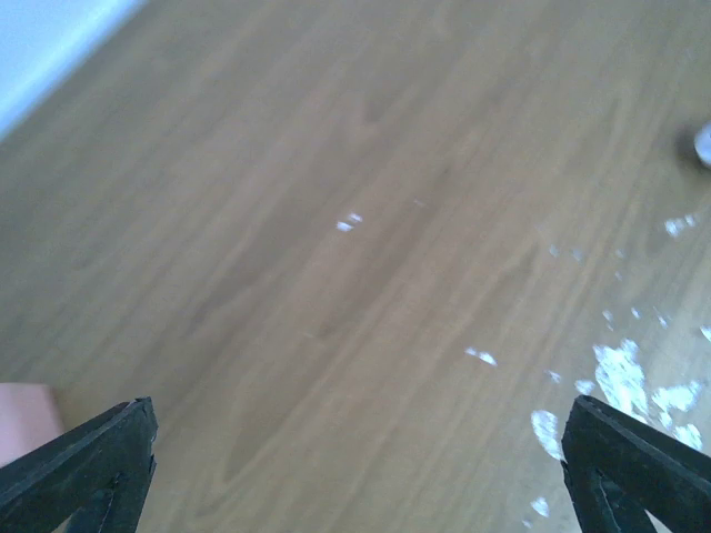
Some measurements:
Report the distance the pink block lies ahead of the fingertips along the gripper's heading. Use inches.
4.1 inches
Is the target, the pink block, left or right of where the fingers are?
left
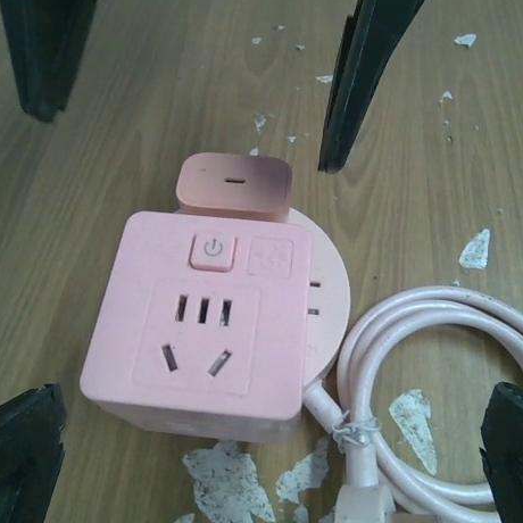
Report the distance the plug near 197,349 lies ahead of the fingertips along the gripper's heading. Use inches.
1.0 inches
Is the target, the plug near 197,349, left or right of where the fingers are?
left
